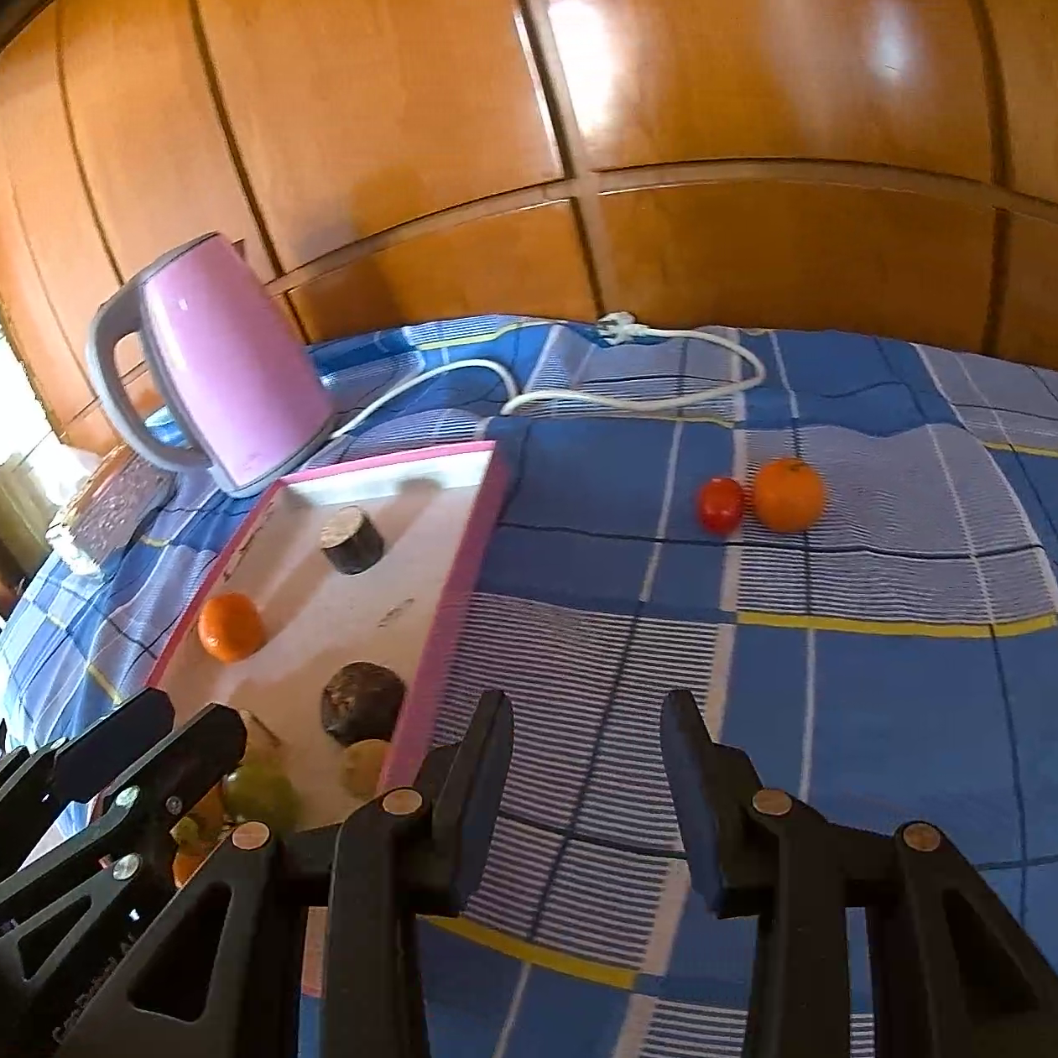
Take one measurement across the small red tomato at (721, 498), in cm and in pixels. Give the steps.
Physical span ≈ 3.0 cm
Edge pixels: (721, 476), (721, 536)
Apparent span = 536 - 476 = 60 px
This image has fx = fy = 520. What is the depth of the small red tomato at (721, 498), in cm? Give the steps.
Depth = focal length × physical span / apparent span = 520 × 3.0 / 60 = 26.0 cm
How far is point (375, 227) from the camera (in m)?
0.410
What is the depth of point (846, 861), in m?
0.065
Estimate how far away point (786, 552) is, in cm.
23.8
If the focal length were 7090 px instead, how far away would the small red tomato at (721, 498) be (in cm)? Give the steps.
Depth = focal length × physical span / apparent span = 7090 × 3.0 / 60 = 354.5 cm
